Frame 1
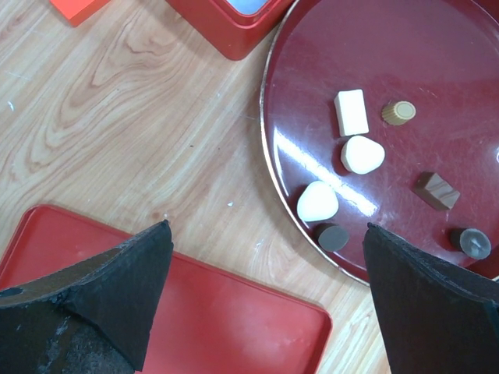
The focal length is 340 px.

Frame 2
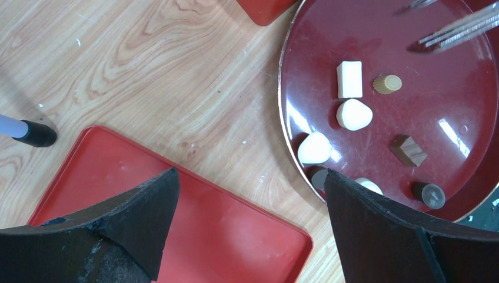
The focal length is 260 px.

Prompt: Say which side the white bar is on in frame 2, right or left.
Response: Left

